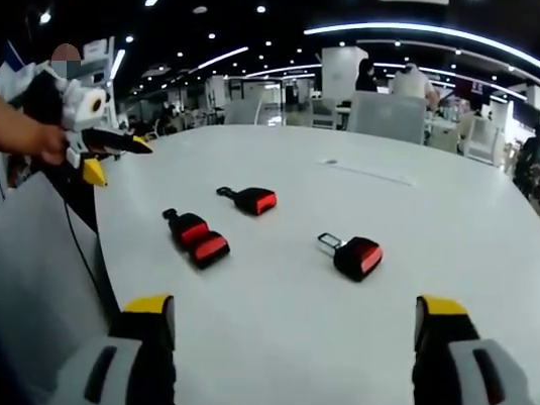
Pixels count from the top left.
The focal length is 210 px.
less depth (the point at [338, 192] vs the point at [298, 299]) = The point at [298, 299].
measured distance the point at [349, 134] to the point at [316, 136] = 195 millimeters.
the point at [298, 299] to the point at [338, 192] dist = 276 millimeters.
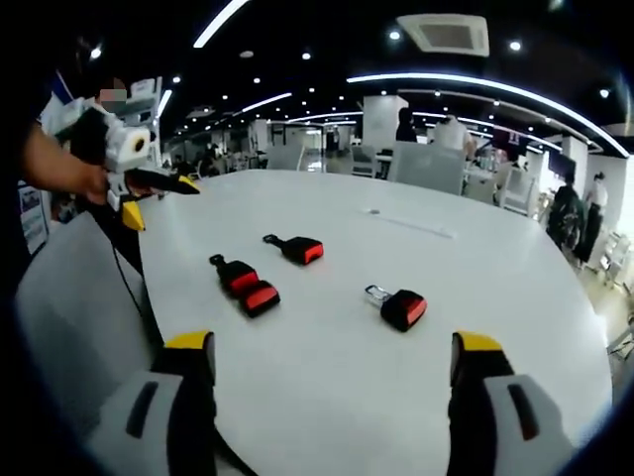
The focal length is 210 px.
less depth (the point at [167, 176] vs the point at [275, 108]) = The point at [167, 176].
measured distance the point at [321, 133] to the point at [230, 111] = 3143 millimeters.
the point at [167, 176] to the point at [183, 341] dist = 299 millimeters.
